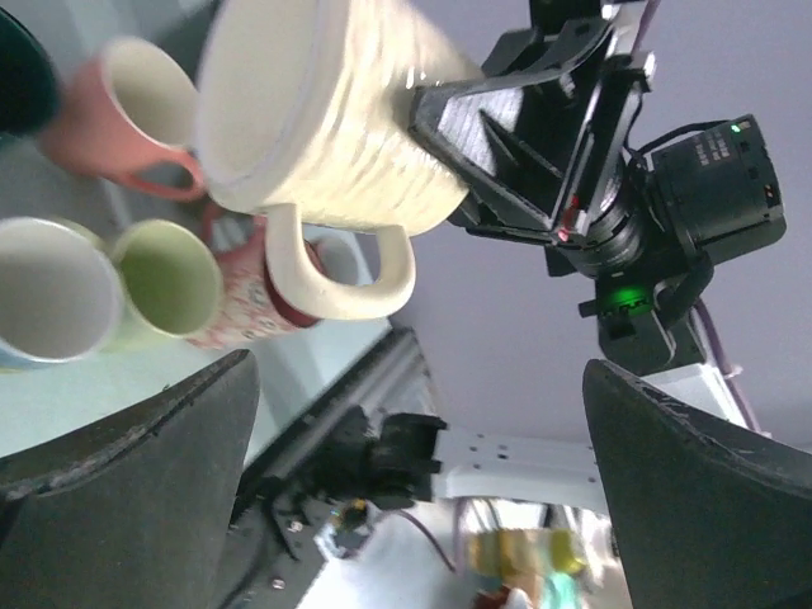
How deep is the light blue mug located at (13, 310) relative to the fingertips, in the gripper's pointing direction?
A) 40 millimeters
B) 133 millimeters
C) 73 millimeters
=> B)
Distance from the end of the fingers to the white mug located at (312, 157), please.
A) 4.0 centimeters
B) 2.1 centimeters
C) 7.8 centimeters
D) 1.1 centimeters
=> C)
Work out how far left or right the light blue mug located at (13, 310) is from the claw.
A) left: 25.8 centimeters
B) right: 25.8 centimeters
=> A)
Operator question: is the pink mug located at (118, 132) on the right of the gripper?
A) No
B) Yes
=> A)
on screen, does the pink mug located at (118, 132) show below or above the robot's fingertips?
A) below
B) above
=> B)
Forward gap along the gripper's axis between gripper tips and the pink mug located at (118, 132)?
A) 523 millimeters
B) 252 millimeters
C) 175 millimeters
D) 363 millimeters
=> B)
